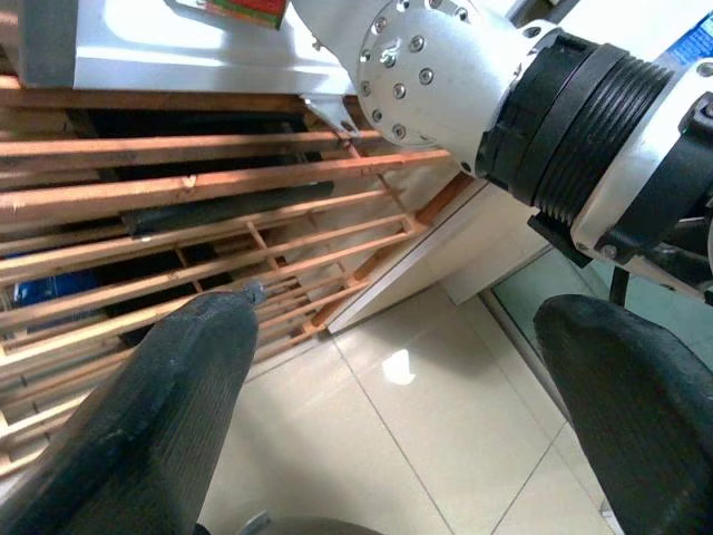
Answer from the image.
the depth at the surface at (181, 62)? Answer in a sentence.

The range from the camera to the surface at (181, 62) is 24.9cm.

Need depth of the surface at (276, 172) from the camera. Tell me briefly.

From the lens, the surface at (276, 172) is about 29.7cm away.

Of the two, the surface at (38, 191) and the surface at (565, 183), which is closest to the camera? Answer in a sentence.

In the depth comparison of the surface at (38, 191) and the surface at (565, 183), the closer one is the surface at (565, 183).

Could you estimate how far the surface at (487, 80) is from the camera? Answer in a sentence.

From where the picture was taken, the surface at (487, 80) is about 14.6cm away.

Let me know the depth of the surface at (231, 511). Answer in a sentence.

The z-distance from the camera to the surface at (231, 511) is 75.2cm.

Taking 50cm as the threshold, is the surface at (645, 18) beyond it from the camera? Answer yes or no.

no

